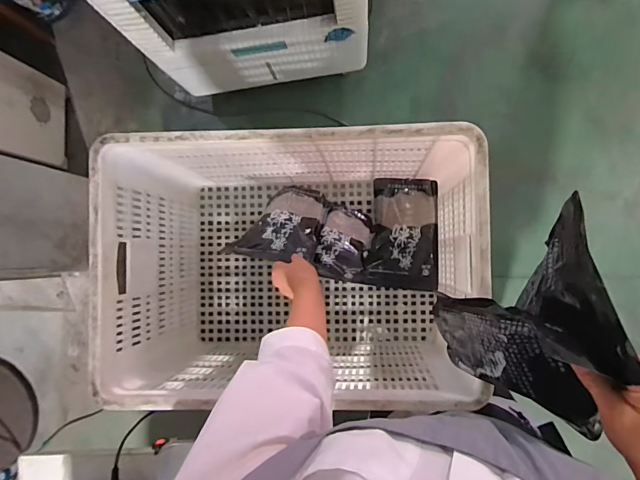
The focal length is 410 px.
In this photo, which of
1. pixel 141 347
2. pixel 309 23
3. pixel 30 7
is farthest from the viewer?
pixel 30 7

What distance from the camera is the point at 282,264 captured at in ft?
2.340

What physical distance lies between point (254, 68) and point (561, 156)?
1.055m

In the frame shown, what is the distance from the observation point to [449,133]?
60.5 cm

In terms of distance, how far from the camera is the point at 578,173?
4.353ft

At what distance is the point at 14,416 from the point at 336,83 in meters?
1.648

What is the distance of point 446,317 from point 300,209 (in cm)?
47.9

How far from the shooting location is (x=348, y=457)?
288 mm

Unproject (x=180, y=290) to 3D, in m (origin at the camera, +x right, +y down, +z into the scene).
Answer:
(-0.303, 0.111, 0.918)

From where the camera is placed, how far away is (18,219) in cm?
120.7

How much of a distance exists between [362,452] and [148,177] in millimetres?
665

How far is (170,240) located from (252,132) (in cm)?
36.3

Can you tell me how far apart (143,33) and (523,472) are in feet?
3.902

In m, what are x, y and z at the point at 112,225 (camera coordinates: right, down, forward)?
(-0.331, -0.023, 0.680)

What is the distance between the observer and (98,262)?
2.140ft

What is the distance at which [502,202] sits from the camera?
1388mm

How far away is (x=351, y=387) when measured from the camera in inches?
25.90

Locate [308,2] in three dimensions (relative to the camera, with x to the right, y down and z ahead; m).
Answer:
(-0.026, -0.589, 1.019)

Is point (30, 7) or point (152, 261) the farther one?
point (30, 7)

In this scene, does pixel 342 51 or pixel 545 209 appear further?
pixel 545 209

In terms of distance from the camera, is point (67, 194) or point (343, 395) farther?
point (67, 194)

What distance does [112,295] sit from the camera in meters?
0.685

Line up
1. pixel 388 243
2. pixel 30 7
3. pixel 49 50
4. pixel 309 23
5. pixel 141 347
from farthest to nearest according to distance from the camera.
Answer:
1. pixel 49 50
2. pixel 30 7
3. pixel 309 23
4. pixel 388 243
5. pixel 141 347
